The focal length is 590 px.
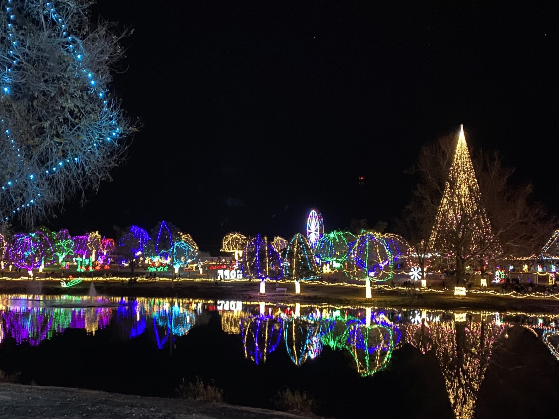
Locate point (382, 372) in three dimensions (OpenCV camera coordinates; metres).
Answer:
(2.62, 4.18, 15.10)

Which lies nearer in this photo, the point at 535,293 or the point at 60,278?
the point at 535,293

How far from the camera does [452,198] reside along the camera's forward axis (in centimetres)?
3414

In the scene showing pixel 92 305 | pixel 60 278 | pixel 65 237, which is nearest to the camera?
pixel 92 305

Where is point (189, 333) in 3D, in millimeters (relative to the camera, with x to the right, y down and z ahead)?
(-3385, 4676, 21616)

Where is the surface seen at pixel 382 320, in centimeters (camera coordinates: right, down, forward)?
(453, 494, 2626)

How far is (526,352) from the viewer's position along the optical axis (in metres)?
18.3

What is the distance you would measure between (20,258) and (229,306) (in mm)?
26132

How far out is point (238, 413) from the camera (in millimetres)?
9380

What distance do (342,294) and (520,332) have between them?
14461 mm

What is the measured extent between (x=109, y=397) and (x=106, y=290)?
30.7 meters

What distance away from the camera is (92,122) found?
28.9 feet

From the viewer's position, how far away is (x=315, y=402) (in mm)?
11877

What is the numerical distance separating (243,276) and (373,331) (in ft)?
70.0

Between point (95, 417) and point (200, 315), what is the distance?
19787 mm

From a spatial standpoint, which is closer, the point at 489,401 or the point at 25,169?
the point at 25,169

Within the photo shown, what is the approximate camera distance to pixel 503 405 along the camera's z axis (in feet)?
39.8

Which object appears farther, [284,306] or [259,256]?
[259,256]

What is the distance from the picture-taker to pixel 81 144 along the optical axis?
8819 millimetres

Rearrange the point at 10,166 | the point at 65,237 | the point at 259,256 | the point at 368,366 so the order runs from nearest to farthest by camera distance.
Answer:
the point at 10,166
the point at 368,366
the point at 259,256
the point at 65,237

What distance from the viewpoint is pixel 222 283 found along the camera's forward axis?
42811 mm

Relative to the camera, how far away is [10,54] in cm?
818

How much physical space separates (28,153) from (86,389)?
565 centimetres
